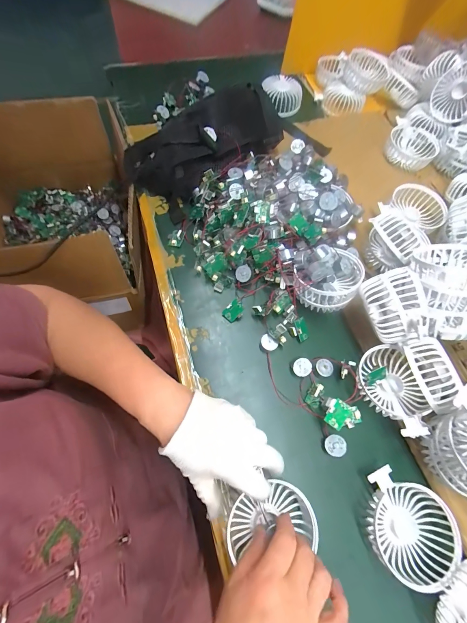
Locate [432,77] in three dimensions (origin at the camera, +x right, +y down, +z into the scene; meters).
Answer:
(0.389, -0.458, 0.556)

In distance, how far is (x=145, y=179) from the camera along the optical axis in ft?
1.494

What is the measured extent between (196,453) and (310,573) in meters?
0.133

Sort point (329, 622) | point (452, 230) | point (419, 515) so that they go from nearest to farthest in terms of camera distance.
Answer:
1. point (329, 622)
2. point (419, 515)
3. point (452, 230)

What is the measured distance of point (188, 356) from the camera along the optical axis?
1.208 feet

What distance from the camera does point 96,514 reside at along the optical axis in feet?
0.753

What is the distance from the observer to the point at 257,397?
355 millimetres

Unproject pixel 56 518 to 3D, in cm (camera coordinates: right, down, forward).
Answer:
(-12.7, 14.8, 20.4)

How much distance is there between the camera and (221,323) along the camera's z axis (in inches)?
15.46

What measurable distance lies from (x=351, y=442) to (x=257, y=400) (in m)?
0.123

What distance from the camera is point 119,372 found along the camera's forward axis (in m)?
0.297

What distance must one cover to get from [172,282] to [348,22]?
0.692 metres

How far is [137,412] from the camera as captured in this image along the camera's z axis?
0.275 meters

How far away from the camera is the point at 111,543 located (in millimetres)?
234

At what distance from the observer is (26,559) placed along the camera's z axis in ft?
0.593

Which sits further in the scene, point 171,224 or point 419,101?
point 419,101

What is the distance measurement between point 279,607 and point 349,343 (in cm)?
27.8

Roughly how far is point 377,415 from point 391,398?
0.028m

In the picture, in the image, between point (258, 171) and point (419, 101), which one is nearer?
point (258, 171)

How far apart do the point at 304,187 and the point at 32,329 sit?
0.390 meters

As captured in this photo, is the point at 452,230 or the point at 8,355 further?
the point at 452,230

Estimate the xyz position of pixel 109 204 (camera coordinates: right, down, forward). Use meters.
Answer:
(-0.290, -0.250, 0.666)

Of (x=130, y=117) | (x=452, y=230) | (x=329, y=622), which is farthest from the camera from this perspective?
(x=130, y=117)
